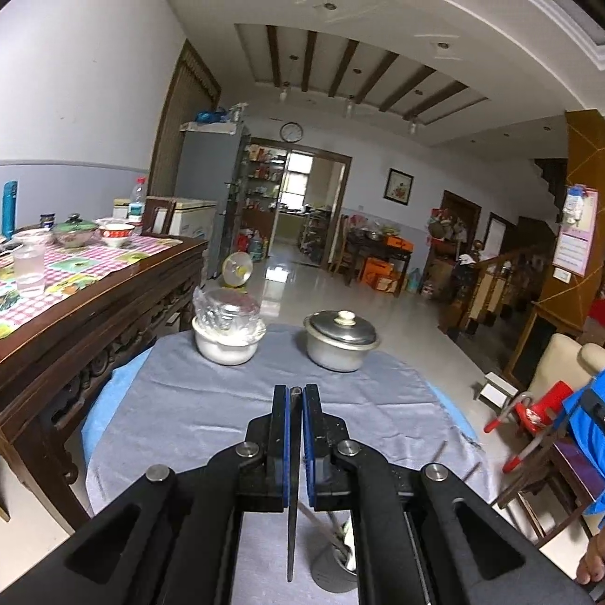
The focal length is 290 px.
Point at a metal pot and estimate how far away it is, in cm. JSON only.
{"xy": [341, 339], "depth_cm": 72.1}
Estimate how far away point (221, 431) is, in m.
0.48
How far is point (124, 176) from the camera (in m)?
1.75
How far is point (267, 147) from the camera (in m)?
4.14
